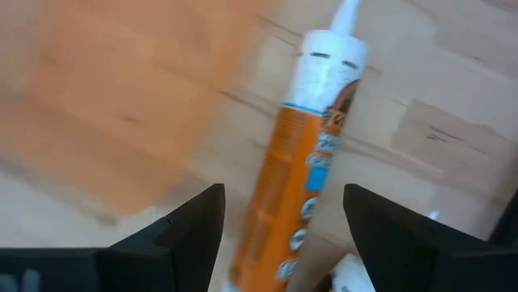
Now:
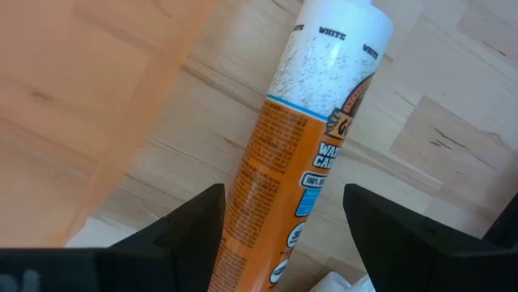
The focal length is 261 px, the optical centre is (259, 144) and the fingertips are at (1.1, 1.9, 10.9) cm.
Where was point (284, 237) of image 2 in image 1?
[298, 208]
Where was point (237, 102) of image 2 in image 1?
[264, 115]
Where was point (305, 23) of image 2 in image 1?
[303, 51]
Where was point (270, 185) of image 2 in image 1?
[285, 166]
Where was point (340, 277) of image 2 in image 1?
[356, 259]
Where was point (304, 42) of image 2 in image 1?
[302, 63]
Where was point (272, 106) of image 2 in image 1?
[283, 110]
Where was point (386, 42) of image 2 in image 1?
[364, 57]
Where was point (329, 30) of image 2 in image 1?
[317, 53]
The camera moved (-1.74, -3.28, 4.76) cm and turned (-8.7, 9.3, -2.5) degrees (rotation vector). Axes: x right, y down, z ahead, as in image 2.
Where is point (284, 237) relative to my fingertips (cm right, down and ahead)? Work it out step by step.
In image 1: (298, 208)
Lens distortion: small
With the camera's turn undone = (298, 208) rotated by (8.7, -9.3, 2.5) degrees = (253, 167)
Parallax in y = 167 - 237 = -70 px
Pixels from centre = 167 - 144 = 23 px
Depth = (focal length · move down - pixels from centre · move ahead) / parallax = (261 · (-3.28) - 23 · 4.76) / (-70) = (-856.08 - 109.48) / (-70) = -965.56 / (-70) = 13.8 cm
Right of the camera = (x - centre x) · depth / focal length = (284 - 259) · 13.8 / 261 = 1.3 cm
Down from the camera = (y - centre y) · depth / focal length = (237 - 144) · 13.8 / 261 = 4.9 cm
From the fingertips = (right, down, depth) - fingertips = (1.3, 4.9, 13.8) - (1.1, 1.9, 10.9) = (0.2, 3.0, 2.9) cm
Is that point where the fingertips would close? no
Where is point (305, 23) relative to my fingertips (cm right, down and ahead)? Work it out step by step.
In image 1: (303, 51)
Lens distortion: small
With the camera's turn undone = (303, 51) rotated by (8.7, -9.3, 2.5) degrees = (267, 7)
Parallax in x = 267 - 305 = -38 px
Pixels from centre = 267 - 259 = 8 px
Depth = (focal length · move right - pixels from centre · move ahead) / parallax = (261 · (-1.74) - 8 · 4.76) / (-38) = (-454.14 - 38.08) / (-38) = -492.22 / (-38) = 13.0 cm
Right of the camera = (x - centre x) · depth / focal length = (305 - 259) · 13.0 / 261 = 2.3 cm
Down from the camera = (y - centre y) · depth / focal length = (23 - 144) · 13.0 / 261 = -6.0 cm
From the fingertips = (right, down, depth) - fingertips = (2.3, -6.0, 13.0) - (1.1, 1.9, 10.9) = (1.2, -7.9, 2.1) cm
Is that point where the fingertips would close? no
